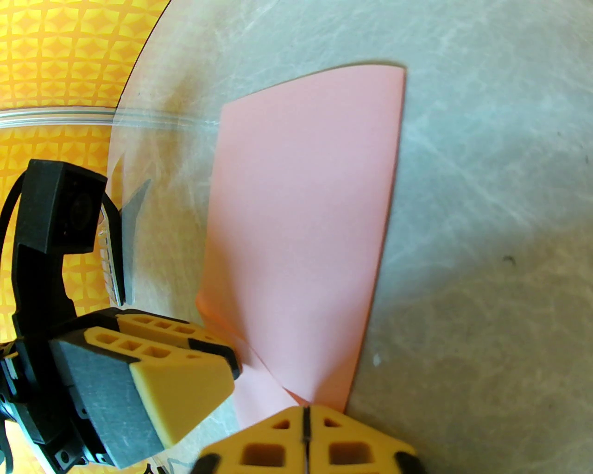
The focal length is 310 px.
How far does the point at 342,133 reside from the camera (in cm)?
8.1

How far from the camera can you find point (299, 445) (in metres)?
0.065

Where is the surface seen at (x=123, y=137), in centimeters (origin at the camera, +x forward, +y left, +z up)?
(38.2, 27.1, 17.9)

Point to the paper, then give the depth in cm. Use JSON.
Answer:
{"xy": [301, 231], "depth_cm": 9.5}

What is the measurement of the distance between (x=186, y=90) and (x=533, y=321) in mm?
216

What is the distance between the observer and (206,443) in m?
0.183

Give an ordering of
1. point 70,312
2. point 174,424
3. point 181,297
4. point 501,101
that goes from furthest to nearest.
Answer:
point 181,297 → point 70,312 → point 174,424 → point 501,101

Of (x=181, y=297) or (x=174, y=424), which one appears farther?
(x=181, y=297)

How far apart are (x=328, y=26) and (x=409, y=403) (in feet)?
0.380

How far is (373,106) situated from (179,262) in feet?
0.489

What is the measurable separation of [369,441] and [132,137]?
389 millimetres

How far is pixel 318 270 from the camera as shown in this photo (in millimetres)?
91

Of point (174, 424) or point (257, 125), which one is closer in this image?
point (174, 424)

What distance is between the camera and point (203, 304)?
6.01 inches

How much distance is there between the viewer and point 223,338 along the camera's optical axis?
0.139 m

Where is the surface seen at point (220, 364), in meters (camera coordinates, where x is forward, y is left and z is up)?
(0.110, 0.031, -0.041)

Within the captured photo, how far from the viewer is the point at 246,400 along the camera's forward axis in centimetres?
12.9

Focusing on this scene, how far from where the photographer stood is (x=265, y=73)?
0.107m
